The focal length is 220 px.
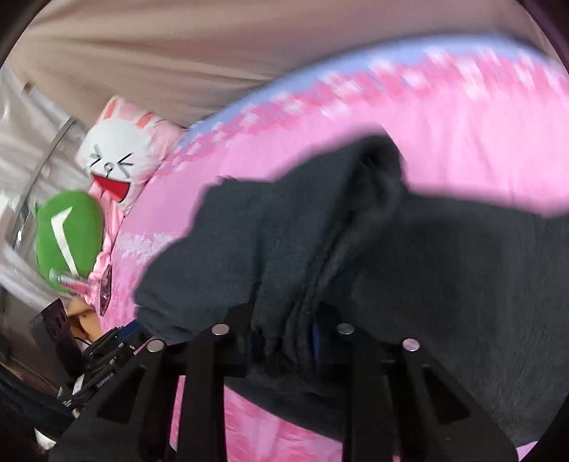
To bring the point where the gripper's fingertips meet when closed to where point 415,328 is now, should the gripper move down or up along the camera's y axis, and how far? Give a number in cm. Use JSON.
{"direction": "down", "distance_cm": 1.9}

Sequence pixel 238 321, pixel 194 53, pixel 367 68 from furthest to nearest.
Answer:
pixel 194 53
pixel 367 68
pixel 238 321

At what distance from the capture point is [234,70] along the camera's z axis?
399mm

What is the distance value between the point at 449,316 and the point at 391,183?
0.09m

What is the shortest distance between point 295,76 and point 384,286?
0.45 m

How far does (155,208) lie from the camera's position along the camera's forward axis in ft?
1.51

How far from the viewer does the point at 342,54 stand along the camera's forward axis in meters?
0.32

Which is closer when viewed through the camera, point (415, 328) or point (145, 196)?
point (415, 328)

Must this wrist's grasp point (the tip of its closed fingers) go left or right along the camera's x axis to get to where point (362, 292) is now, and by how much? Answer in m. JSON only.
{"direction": "right", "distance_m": 0.048}

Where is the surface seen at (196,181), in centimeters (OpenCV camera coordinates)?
(-16.1, -9.5, 38.4)

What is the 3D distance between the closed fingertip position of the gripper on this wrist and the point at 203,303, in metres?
0.08

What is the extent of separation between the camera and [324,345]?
0.07 metres

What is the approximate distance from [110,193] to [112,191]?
0.01 meters

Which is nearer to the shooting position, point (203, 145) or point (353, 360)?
point (353, 360)

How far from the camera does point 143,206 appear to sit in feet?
1.78

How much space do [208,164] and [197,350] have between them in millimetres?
381

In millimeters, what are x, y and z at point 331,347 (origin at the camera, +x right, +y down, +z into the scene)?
(18, 42, 69)

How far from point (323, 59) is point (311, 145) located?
0.28 m

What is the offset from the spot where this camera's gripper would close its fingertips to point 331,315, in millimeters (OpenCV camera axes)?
(20, -1, -42)

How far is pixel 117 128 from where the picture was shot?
510mm

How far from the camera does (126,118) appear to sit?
1.693ft

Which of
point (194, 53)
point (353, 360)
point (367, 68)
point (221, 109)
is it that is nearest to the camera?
point (353, 360)

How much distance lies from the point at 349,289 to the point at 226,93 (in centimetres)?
57.4

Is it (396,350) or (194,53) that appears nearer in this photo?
(396,350)

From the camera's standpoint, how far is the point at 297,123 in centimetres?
28.7

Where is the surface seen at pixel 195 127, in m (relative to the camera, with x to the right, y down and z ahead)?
(-0.280, -0.336, 0.609)

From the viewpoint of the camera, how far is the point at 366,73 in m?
0.26
